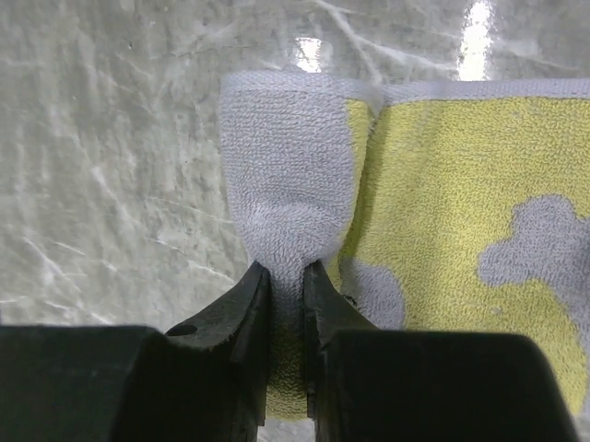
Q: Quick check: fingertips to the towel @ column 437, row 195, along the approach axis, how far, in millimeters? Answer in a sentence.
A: Projected onto the approach axis, the distance from the fingertips to the towel comes to 16 millimetres.
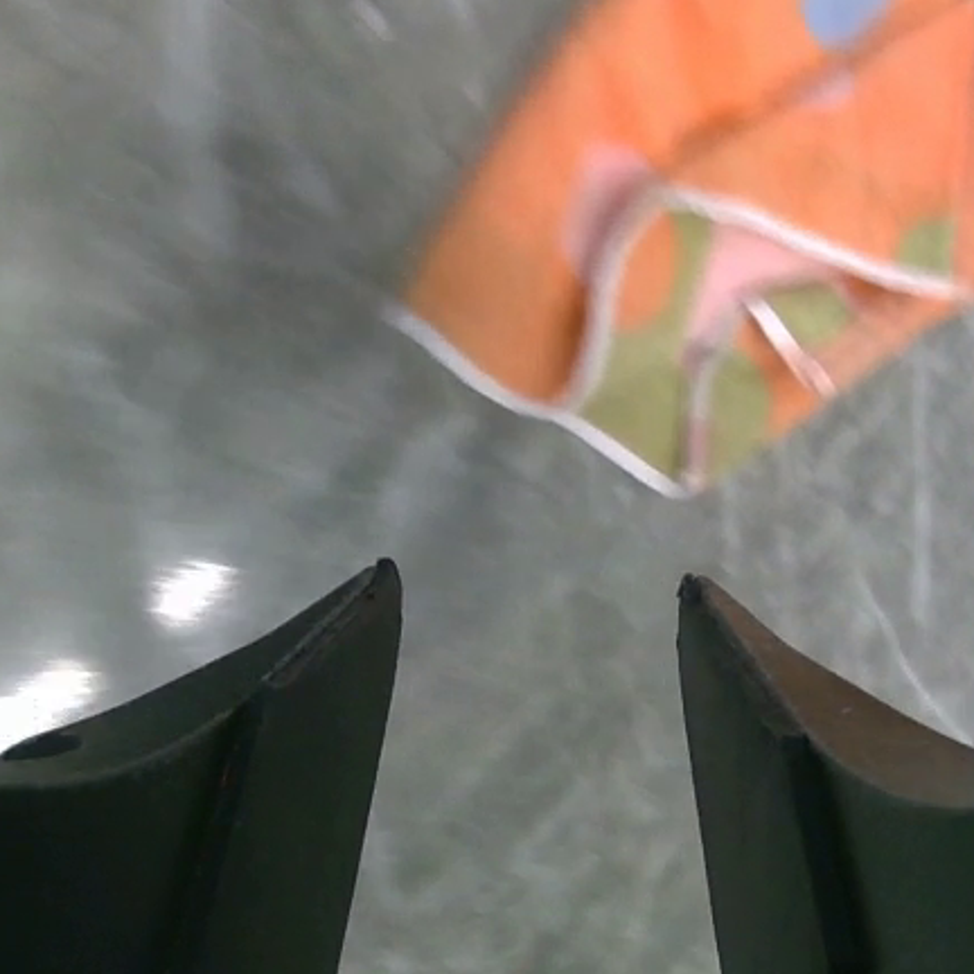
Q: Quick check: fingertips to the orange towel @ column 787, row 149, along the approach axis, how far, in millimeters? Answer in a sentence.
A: Projected onto the approach axis, the distance from the fingertips to the orange towel comes to 170 millimetres.
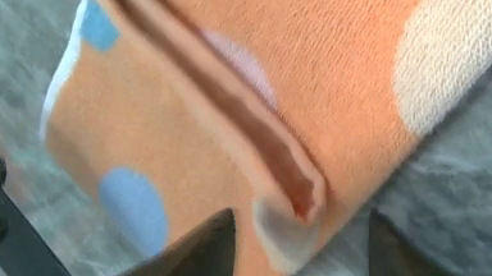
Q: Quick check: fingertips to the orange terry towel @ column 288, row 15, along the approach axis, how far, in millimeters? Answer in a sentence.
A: Projected onto the approach axis, the distance from the fingertips to the orange terry towel comes to 37 millimetres.
